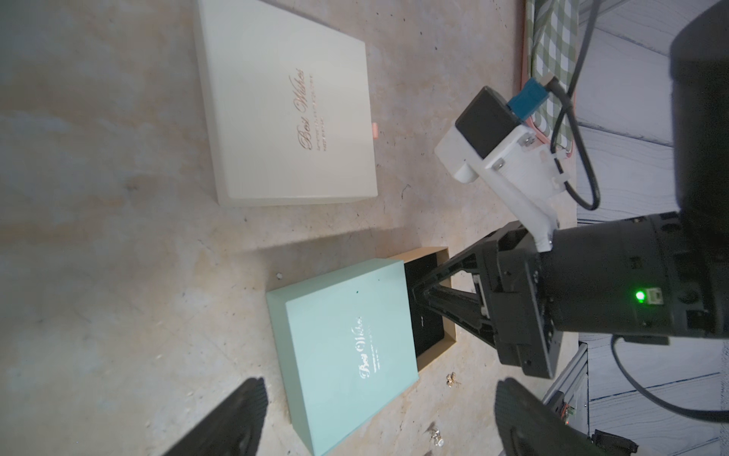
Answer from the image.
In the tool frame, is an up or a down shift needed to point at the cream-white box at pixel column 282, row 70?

up

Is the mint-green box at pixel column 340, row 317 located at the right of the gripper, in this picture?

no

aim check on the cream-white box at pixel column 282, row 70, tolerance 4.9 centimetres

no

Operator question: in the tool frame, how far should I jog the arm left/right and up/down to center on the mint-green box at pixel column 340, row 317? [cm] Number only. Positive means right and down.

[-2.0, 2.1]

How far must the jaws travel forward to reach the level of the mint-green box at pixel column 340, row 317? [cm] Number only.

5.8

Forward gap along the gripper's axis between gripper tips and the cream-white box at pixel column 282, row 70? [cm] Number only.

9.7

